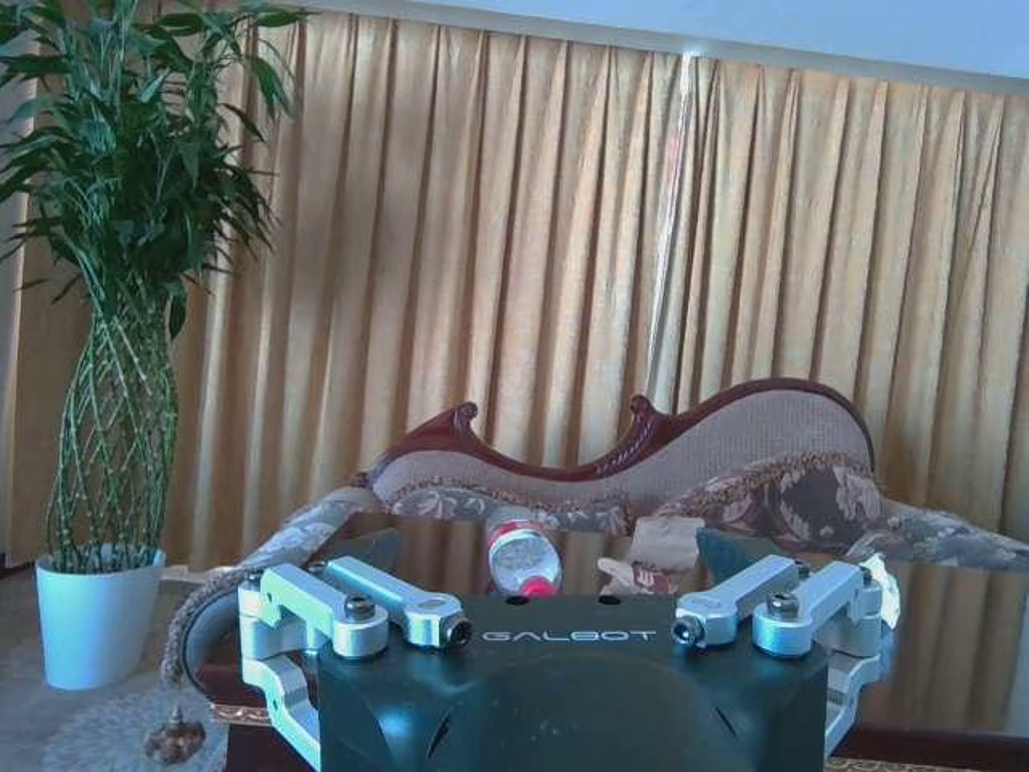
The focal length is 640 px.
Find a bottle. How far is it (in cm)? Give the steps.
Location: (523, 555)
Edge pixels: (489, 551), (555, 551)
Size in the image = 555 - 489 = 66 px
Actual size ≈ 6.7 cm
Depth = focal length · actual size / size in the image = 640 · 6.7 / 66 = 65.0 cm
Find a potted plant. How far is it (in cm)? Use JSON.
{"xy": [134, 177], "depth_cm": 171.8}
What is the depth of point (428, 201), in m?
2.54
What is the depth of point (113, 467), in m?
1.81
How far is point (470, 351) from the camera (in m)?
2.58
